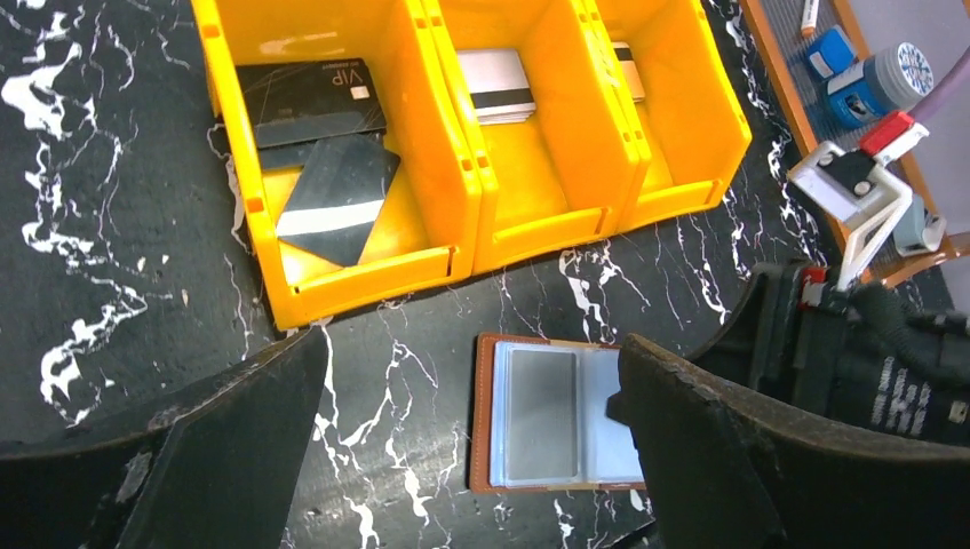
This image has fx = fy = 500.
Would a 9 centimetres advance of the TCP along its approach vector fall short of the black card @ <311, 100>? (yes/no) Yes.
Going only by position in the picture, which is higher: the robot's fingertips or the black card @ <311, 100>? The black card @ <311, 100>.
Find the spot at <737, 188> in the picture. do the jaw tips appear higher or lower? Lower.
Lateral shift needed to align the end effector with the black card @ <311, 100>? 104 millimetres left.
